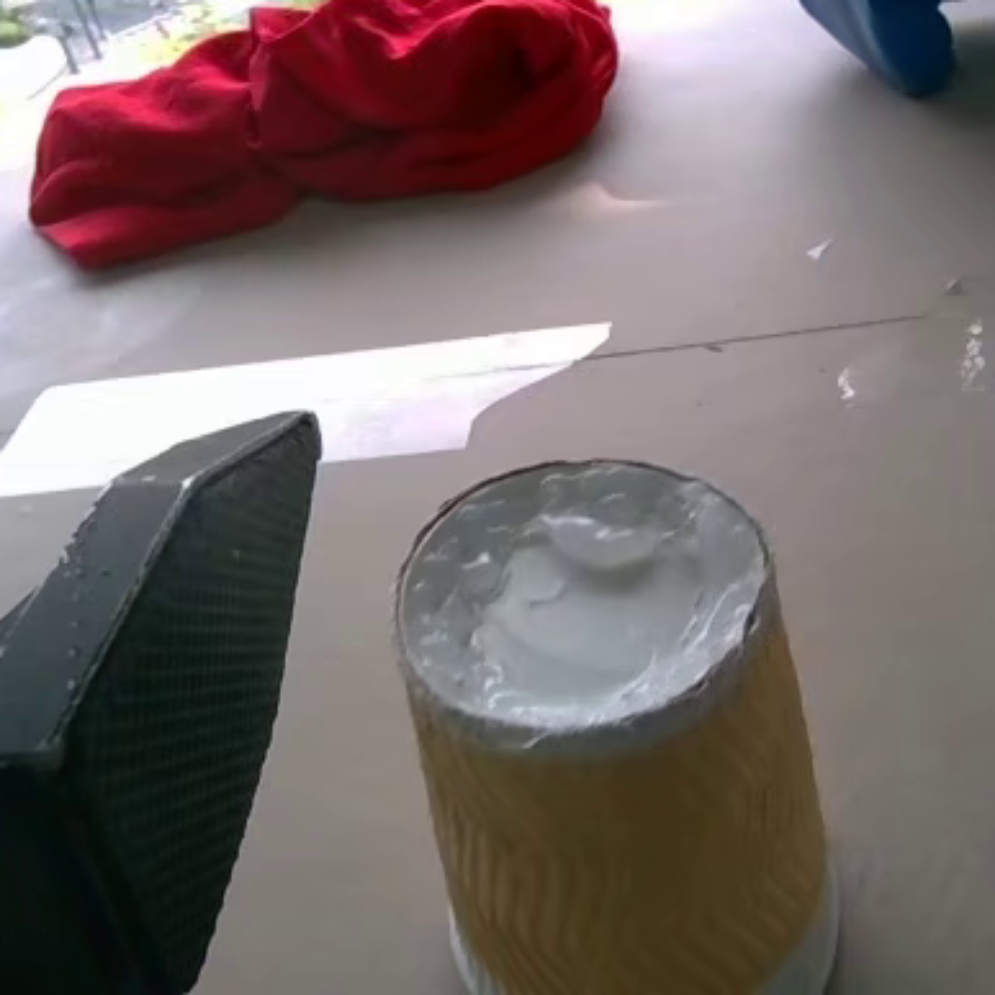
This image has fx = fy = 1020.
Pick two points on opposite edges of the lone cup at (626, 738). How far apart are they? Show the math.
Real size ≈ 5.2 cm
Opposite edges: (425, 776), (802, 706)
Apparent size = √((802 − 425)² + (776 − 706)²) = 383 px
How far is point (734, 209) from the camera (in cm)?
39.4
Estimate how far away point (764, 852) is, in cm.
13.6
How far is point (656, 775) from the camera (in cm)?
12.2
